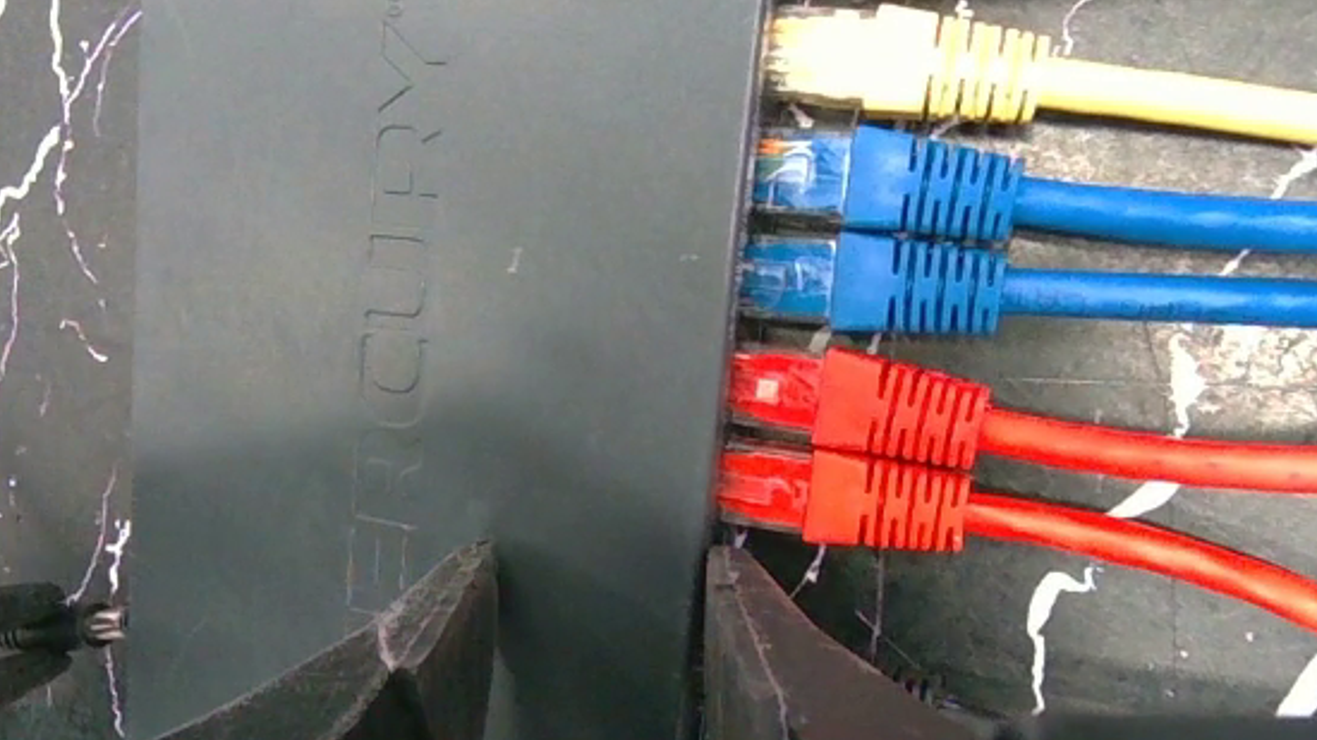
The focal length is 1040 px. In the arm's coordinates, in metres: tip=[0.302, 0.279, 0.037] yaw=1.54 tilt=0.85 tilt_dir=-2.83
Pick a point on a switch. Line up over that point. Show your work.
Switch: pixel (425, 221)
Where the gripper would land: (596, 569)
Gap right in the picture ~ -0.024 m
Gap up in the picture ~ 0.049 m
Picture right, in the arm's axes = (cos(yaw), sin(yaw)) = (cos(1.54), sin(1.54)) = (0.031, 1.000)
Picture up, in the arm's axes = (-sin(yaw), cos(yaw)) = (-1.000, 0.031)
Move = gap right * picture right + gap up * picture up = -0.024 * (0.031, 1.000) + 0.049 * (-1.000, 0.031) = (-0.050, -0.022) m
New position = tip + move = (0.302, 0.279) + (-0.050, -0.022) = (0.252, 0.257) m
Distance to move = sqrt((-0.050)**2 + (-0.022)**2) = 0.055 m
Lined up already (within 0.02 m)? 0.055 >= 0.02, so no
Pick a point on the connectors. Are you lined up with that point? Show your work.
Connectors: pixel (903, 185)
Where the gripper would land: (596, 569)
Gap right in the picture ~ 0.041 m
Gap up in the picture ~ 0.051 m
Picture right, in the arm's axes = (cos(yaw), sin(yaw)) = (cos(1.54), sin(1.54)) = (0.031, 1.000)
Picture up, in the arm's axes = (-sin(yaw), cos(yaw)) = (-1.000, 0.031)
Move = gap right * picture right + gap up * picture up = 0.041 * (0.031, 1.000) + 0.051 * (-1.000, 0.031) = (-0.050, 0.043) m
New position = tip + move = (0.302, 0.279) + (-0.050, 0.043) = (0.252, 0.322) m
Distance to move = sqrt((-0.050)**2 + 0.043**2) = 0.066 m
Lined up (within 0.02 m)? 0.066 >= 0.02, so no
